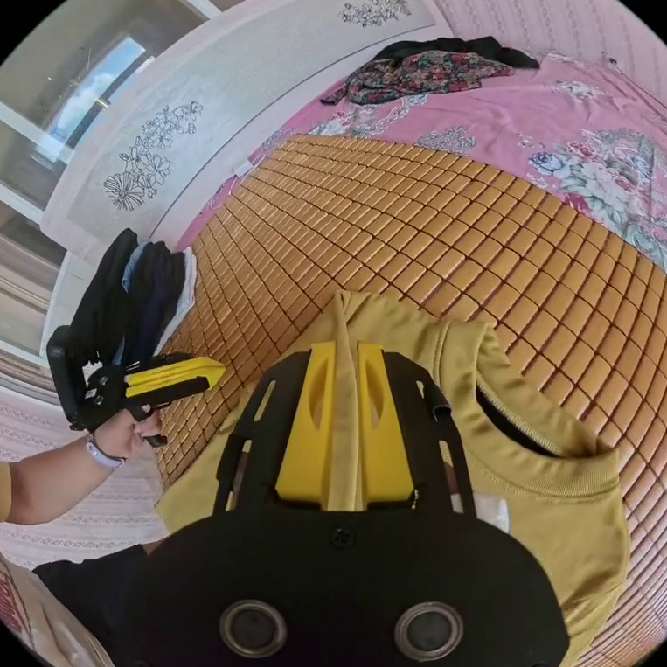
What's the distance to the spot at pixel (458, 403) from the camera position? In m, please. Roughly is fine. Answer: about 0.17 m
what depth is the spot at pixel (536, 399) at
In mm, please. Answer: about 146 mm
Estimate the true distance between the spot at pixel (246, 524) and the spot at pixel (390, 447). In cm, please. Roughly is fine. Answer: about 4 cm
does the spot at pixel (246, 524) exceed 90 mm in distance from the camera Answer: no
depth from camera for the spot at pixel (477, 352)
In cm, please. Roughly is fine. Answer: about 18 cm
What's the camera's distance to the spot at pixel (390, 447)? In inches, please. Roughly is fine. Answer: about 3 in
